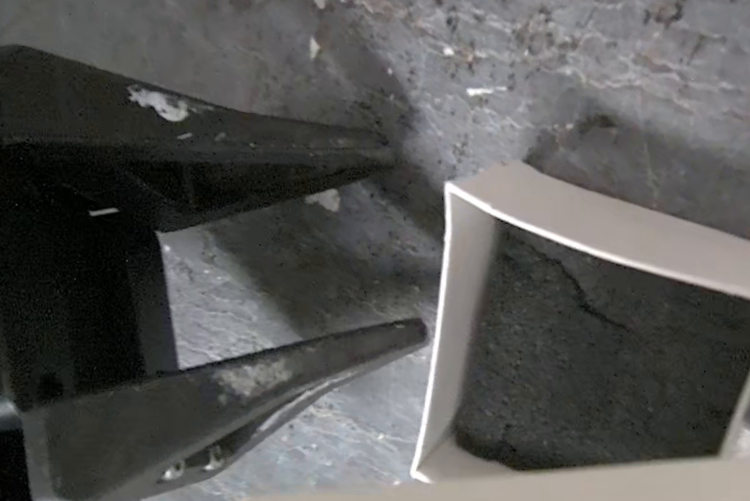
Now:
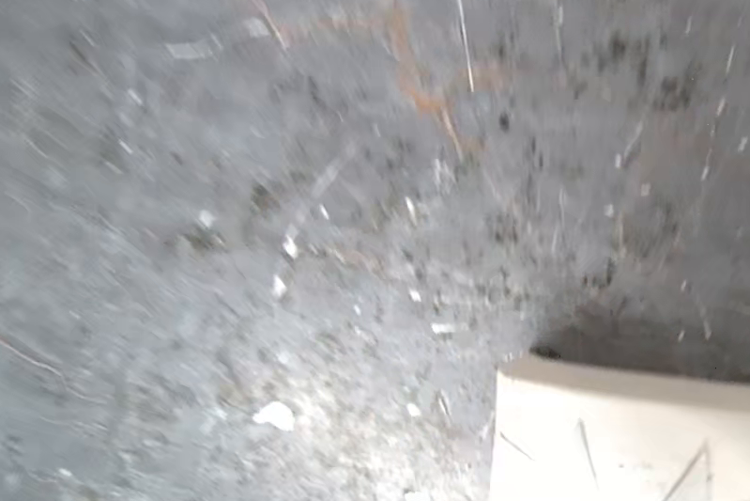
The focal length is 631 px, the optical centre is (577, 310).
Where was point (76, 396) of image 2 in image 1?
hidden
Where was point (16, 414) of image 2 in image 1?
hidden
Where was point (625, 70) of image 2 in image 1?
out of view
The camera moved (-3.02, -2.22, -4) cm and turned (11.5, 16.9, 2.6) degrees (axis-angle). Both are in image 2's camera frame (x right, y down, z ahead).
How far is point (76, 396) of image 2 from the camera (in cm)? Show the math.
In image 1: hidden, so can't triangulate
Depth ≈ 19.9 cm
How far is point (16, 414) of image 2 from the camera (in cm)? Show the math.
In image 1: hidden, so can't triangulate
Depth ≈ 20.2 cm
